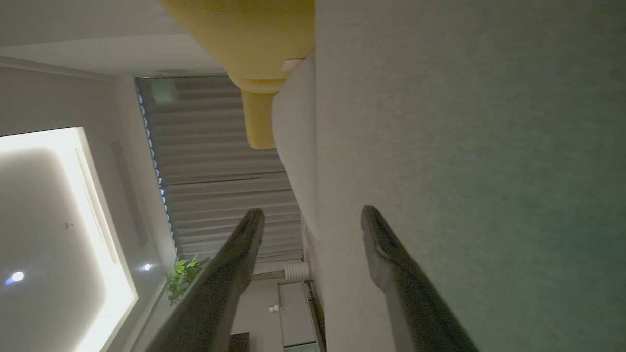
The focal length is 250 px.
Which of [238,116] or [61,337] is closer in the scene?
[61,337]

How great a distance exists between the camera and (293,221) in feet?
14.162

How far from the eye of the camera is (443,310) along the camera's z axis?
0.196ft

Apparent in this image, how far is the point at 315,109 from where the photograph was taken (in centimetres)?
64.4

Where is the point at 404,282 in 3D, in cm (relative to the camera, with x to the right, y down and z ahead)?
(2.6, 3.0, 6.9)

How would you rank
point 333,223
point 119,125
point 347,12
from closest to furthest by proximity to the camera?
point 347,12
point 333,223
point 119,125

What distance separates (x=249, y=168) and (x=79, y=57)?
233.5 cm

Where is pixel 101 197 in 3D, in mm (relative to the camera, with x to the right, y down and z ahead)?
(-2334, 234, 2676)

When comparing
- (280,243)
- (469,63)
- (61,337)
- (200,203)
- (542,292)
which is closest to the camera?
(542,292)

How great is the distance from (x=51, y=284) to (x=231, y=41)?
2689 mm

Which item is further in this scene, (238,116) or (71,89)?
(238,116)

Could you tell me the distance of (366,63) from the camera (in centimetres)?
20.1

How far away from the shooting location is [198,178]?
3.842m

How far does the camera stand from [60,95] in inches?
93.98

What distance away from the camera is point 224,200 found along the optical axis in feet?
13.132

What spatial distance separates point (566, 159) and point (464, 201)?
4.5 cm

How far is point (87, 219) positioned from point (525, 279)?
134.75 inches

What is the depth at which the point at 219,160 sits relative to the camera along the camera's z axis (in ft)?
12.616

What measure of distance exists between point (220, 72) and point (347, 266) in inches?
145.56

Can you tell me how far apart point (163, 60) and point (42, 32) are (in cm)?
100.9

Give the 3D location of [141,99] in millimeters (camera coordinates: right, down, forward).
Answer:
(-2332, -1048, 3431)

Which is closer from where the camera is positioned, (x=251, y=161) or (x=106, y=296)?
(x=106, y=296)

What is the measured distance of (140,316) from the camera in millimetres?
3122
